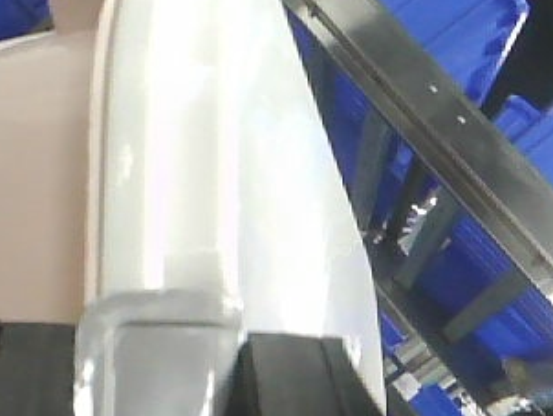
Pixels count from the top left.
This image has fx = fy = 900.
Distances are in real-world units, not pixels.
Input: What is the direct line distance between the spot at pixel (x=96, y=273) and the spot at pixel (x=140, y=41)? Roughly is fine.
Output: Roughly 39 millimeters in a straight line.
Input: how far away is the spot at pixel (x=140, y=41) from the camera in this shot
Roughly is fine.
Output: 132 millimeters from the camera.
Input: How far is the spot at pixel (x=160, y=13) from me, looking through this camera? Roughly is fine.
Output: Around 137 millimeters.
